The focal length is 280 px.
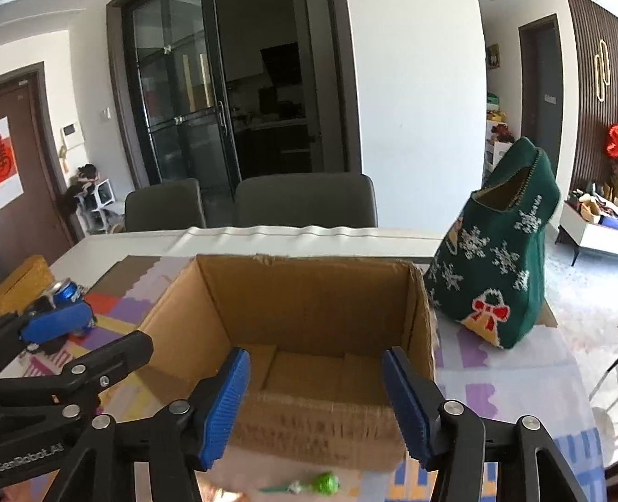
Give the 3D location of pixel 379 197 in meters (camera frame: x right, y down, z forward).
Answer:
(0.347, -0.271, 1.370)

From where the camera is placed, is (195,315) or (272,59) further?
(272,59)

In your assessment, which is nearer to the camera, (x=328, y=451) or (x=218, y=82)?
(x=328, y=451)

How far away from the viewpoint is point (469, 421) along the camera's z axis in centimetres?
6.1

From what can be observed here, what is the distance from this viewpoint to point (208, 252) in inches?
24.95

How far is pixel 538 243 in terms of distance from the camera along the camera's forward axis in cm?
26.8

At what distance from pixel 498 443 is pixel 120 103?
7.166 ft

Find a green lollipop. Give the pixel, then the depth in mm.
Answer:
[323,483], 186 mm

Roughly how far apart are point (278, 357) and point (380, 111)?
3.833 feet

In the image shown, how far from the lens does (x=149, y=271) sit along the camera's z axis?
59.2 cm

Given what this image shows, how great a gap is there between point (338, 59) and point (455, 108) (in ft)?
1.892

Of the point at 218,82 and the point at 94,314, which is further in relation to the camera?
the point at 218,82

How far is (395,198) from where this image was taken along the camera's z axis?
135.0cm

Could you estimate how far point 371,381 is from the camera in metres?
0.290

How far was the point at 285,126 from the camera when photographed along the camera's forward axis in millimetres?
3156

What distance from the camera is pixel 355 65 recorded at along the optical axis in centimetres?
105.5

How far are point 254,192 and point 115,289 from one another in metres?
0.427

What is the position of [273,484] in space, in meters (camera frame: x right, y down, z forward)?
(-0.036, 0.224, 0.205)
